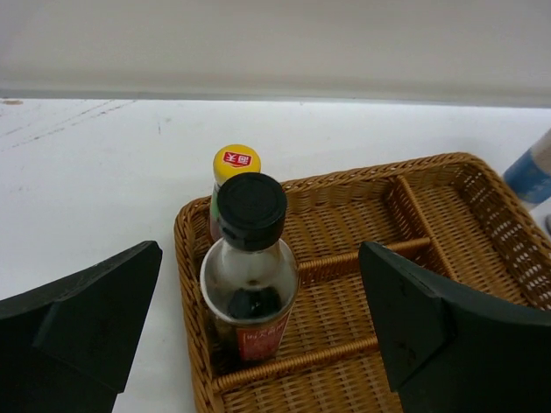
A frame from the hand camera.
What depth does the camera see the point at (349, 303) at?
Roughly 15.1 inches.
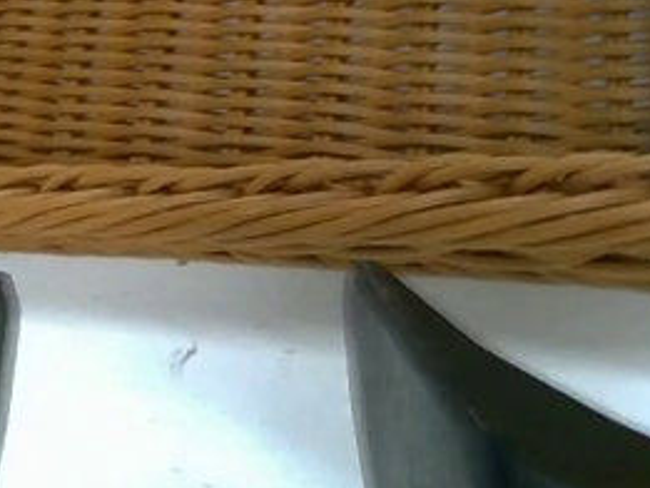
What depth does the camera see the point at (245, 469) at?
Roughly 9.8 inches.
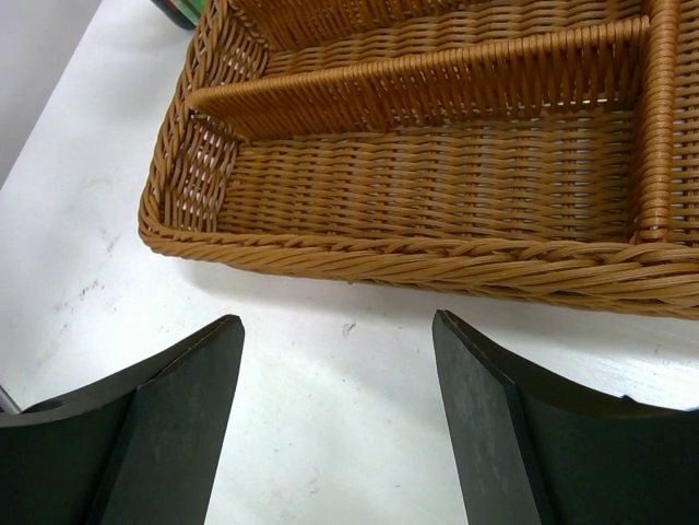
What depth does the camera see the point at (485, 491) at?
Roughly 3.6 inches.
